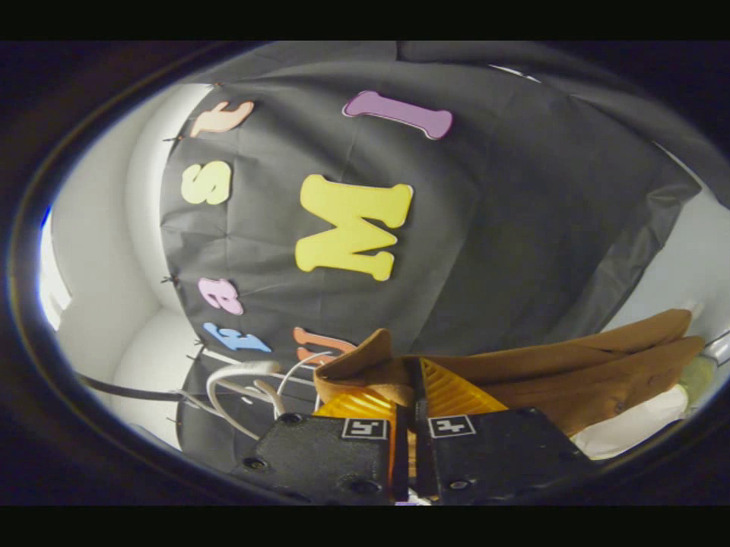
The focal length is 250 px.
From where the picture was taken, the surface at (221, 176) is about 21 in away.
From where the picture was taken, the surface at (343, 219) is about 22 in away.
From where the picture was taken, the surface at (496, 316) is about 24 in away.
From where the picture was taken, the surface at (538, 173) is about 15 in away.
